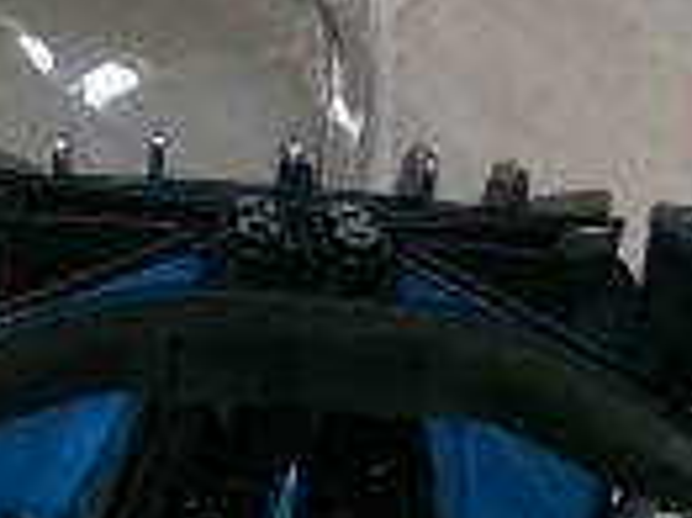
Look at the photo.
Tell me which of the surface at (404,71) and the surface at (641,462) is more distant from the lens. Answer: the surface at (404,71)
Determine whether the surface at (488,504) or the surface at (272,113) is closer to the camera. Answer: the surface at (488,504)
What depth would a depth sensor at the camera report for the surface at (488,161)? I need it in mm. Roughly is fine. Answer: 295 millimetres
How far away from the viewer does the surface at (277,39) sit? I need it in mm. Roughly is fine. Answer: 282 millimetres
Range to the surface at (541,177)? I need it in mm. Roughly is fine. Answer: 299 millimetres
